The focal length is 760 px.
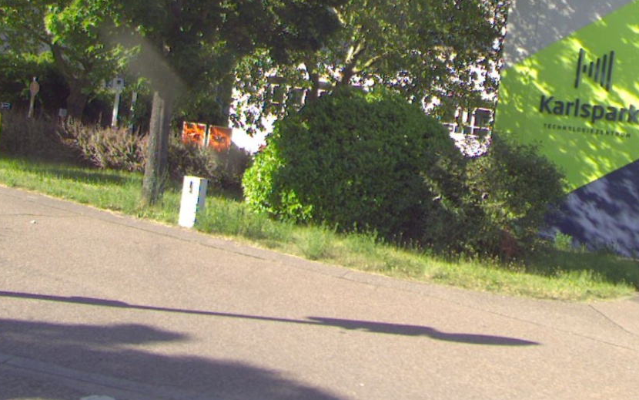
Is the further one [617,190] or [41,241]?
[617,190]

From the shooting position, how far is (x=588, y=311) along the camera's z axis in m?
10.1

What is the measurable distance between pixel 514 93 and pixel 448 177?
9.17 metres

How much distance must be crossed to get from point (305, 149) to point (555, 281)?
527 cm

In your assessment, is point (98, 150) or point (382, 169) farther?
point (98, 150)

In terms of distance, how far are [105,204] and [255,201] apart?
11.1ft

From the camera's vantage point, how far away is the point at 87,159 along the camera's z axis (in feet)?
85.2

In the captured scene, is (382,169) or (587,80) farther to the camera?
(587,80)

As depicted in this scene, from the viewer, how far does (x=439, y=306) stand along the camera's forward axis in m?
8.73

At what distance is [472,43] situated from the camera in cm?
2527

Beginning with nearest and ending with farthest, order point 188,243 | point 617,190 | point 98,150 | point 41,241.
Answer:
point 41,241, point 188,243, point 617,190, point 98,150

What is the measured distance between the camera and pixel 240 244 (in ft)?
35.7

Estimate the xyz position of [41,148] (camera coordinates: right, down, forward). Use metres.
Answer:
(-9.80, -1.76, 26.64)

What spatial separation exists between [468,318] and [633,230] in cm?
1418

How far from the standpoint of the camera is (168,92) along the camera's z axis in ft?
45.2

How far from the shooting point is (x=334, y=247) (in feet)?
36.3

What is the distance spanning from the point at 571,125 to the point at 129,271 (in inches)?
634

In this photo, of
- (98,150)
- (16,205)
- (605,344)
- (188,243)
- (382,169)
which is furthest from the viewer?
(98,150)

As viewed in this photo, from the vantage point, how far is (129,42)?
1201 centimetres

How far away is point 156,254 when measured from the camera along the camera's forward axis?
9247 millimetres

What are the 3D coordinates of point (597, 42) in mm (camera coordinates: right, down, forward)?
(7688, -4175, 20859)

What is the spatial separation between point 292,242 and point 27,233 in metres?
3.84

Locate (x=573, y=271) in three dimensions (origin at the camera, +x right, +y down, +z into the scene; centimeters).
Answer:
(470, 127, 1421)
